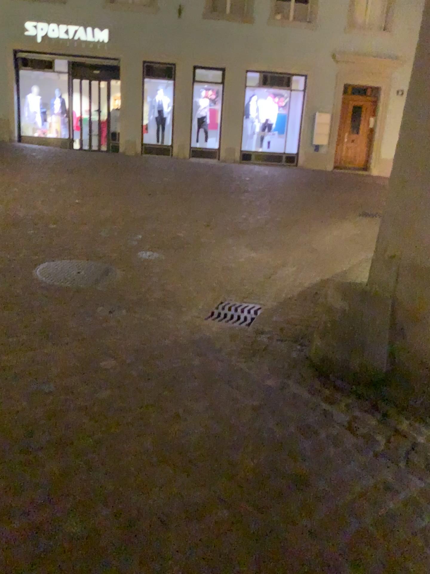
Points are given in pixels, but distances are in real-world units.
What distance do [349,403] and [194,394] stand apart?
85 centimetres

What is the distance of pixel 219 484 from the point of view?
6.17ft

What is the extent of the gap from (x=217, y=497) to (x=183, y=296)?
7.46 feet

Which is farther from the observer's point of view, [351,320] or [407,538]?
[351,320]

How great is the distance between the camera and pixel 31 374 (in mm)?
2502

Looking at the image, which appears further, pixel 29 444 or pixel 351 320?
pixel 351 320

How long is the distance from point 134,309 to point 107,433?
60.0 inches

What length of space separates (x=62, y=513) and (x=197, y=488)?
0.50 m

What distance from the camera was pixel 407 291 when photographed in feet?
8.82

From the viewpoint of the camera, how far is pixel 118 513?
1.68 metres

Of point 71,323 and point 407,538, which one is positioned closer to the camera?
point 407,538

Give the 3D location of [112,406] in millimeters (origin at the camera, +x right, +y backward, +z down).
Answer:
(-497, -2301, 608)

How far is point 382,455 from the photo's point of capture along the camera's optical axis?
2.23m

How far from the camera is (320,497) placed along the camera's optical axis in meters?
1.90

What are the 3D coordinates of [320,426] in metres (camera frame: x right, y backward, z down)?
(0.53, -2.36, 0.73)

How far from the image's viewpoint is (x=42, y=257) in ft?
14.6

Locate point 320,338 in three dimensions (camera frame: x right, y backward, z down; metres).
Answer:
(0.65, -2.91, 0.36)

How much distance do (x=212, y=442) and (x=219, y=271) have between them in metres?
2.66

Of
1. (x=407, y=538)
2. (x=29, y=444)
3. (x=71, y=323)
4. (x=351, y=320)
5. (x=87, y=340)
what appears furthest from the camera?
(x=71, y=323)

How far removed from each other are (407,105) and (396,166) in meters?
0.32

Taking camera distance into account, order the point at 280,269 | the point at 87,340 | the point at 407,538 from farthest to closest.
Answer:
the point at 280,269 > the point at 87,340 > the point at 407,538

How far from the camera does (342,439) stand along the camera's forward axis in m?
2.29

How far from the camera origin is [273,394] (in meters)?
2.58
